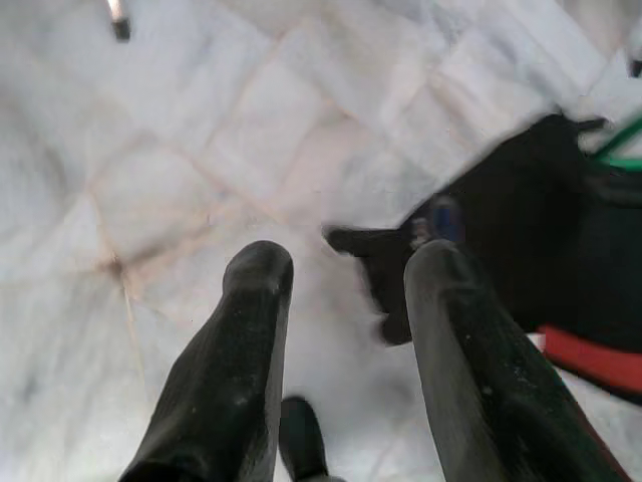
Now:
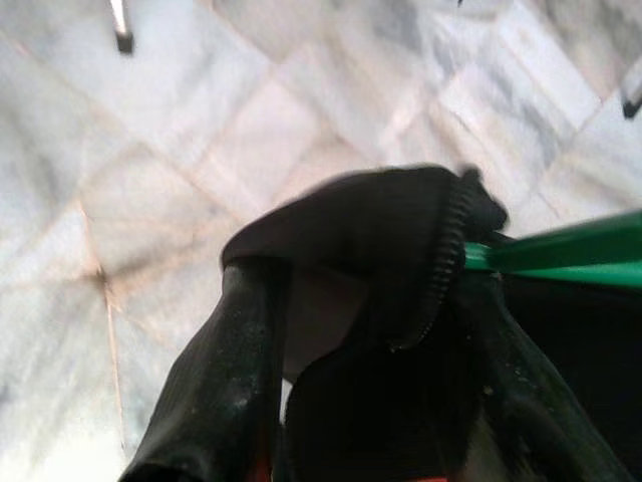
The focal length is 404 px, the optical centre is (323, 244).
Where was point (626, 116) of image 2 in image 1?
[631, 76]
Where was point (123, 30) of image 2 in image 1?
[119, 16]
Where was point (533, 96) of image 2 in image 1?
[537, 60]
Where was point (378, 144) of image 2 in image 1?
[383, 117]
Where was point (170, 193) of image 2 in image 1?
[178, 179]
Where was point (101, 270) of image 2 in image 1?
[116, 260]
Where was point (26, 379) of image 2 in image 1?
[52, 370]
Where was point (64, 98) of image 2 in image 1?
[66, 90]
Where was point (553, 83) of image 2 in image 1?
[557, 45]
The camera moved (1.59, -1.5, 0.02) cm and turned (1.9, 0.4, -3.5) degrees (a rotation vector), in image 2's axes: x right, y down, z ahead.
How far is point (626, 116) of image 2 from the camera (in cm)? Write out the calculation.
Same point in image 1: (631, 76)
Lens distortion: small
With the camera's turn undone = (631, 76) rotated by (-1.9, -0.4, 3.5) degrees = (632, 111)
Parallax in x = 632 − 626 = 6 px, too small to triangulate
Depth by eye ≈ 87.6 cm
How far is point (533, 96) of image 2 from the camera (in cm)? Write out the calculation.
Same point in image 1: (537, 60)
Lens distortion: small
With the camera's turn undone = (537, 60) rotated by (-1.9, -0.4, 3.5) degrees = (541, 90)
Parallax in x = 541 − 533 = 8 px, too small to triangulate
Depth by eye ≈ 84.9 cm
